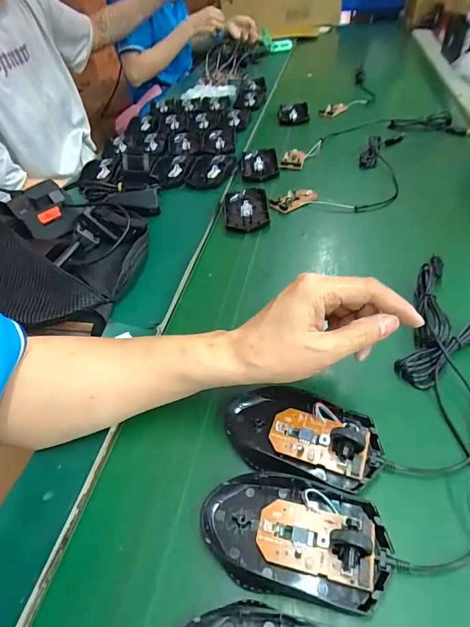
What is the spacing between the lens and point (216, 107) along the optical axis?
937 mm

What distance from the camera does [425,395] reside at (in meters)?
0.313

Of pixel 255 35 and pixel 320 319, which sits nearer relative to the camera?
pixel 320 319

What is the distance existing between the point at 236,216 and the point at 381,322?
32.3 centimetres

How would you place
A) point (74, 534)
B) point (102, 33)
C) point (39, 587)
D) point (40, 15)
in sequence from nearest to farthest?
point (39, 587)
point (74, 534)
point (40, 15)
point (102, 33)

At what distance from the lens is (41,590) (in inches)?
9.30

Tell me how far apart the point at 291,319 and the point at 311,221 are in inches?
12.74

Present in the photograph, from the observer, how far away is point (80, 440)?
30.0cm

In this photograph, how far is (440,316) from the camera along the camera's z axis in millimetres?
341

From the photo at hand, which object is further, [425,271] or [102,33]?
[102,33]

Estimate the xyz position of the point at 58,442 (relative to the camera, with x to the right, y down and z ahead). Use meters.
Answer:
(-0.136, 0.100, 0.295)

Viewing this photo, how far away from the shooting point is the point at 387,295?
259 millimetres

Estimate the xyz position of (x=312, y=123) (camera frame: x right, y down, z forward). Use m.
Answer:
(0.161, -0.394, 0.790)

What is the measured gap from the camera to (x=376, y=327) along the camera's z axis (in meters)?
0.259

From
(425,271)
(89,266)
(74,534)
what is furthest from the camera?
(89,266)

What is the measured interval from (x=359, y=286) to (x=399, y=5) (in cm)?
201.9

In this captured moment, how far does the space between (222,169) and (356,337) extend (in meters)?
0.480

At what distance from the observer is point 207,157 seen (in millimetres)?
660

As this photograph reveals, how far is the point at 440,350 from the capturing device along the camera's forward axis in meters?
0.326

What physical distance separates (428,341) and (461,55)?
0.937m

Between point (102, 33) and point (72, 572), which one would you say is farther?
point (102, 33)

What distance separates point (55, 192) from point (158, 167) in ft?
0.675

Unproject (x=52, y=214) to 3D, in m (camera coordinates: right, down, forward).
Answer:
(-0.245, -0.133, 0.512)
